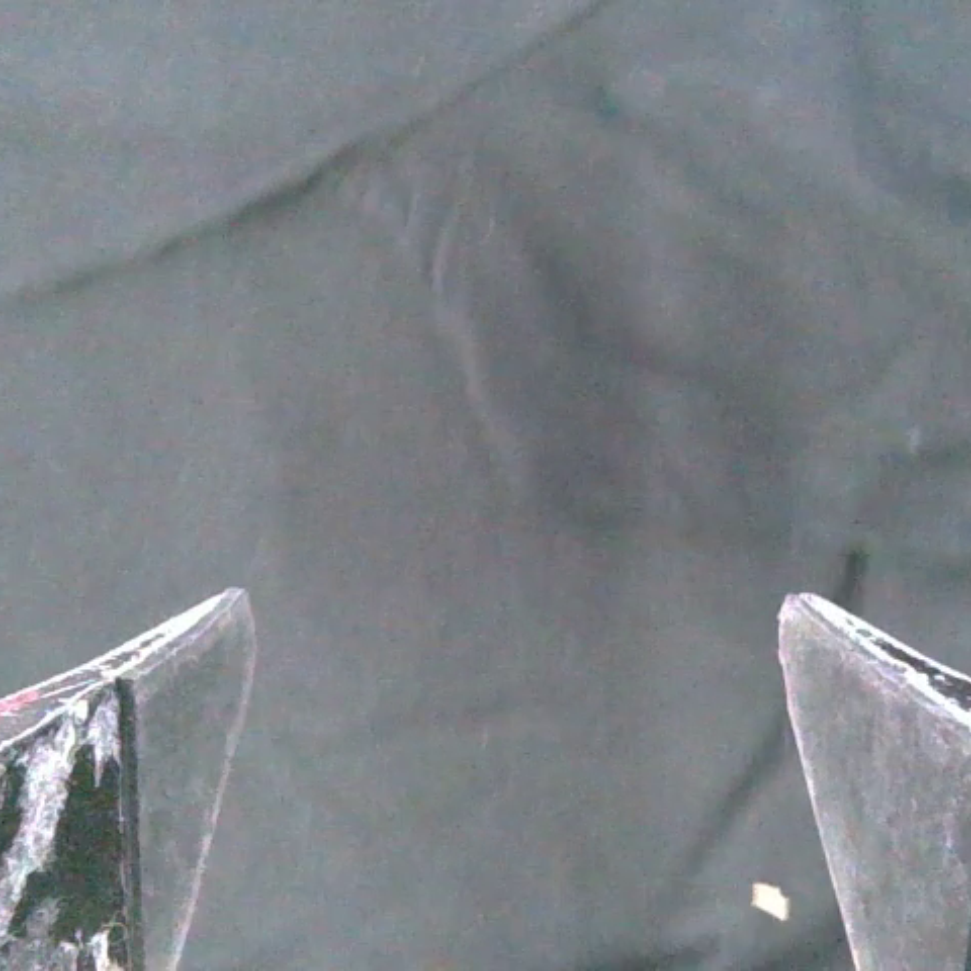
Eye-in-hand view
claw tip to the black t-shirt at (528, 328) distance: 13.0 cm.
